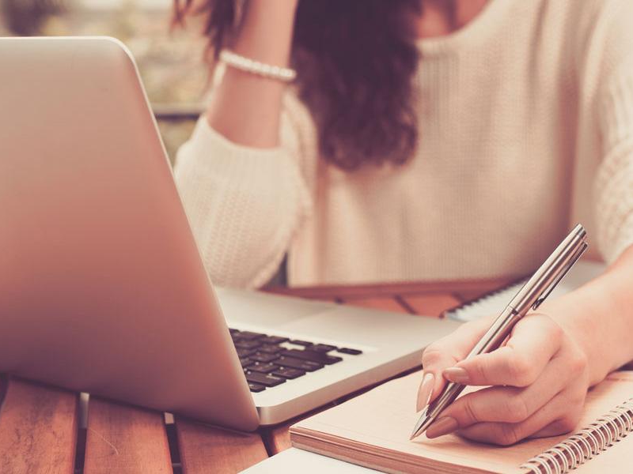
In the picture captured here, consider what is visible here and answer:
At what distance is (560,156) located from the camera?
4.19ft

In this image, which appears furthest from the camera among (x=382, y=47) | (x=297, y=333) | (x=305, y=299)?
(x=382, y=47)

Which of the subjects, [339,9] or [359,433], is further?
[339,9]

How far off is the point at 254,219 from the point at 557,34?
51 centimetres

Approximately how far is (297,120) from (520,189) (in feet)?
1.15

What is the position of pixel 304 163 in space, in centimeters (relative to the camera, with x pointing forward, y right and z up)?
(129, -2, 11)

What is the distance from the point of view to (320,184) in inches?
53.1

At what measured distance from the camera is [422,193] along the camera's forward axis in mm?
1327

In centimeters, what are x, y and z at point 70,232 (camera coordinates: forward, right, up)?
(51, -15, 0)

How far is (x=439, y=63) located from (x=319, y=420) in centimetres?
86

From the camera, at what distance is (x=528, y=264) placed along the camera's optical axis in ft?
4.30

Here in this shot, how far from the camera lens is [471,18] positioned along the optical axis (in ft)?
4.16

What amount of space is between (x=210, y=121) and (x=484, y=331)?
0.67 m

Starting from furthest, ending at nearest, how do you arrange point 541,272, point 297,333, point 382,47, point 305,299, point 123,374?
point 382,47 → point 305,299 → point 297,333 → point 123,374 → point 541,272

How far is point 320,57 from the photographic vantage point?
125cm

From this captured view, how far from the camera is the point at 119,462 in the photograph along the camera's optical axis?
51cm

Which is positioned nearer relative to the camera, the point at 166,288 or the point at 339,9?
the point at 166,288

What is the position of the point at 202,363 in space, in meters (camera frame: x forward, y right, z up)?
(0.51, -0.07, -0.08)

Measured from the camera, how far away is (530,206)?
1.29 m

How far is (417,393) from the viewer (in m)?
0.54

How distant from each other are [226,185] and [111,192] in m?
0.62

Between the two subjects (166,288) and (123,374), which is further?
(123,374)

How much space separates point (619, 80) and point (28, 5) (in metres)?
5.69
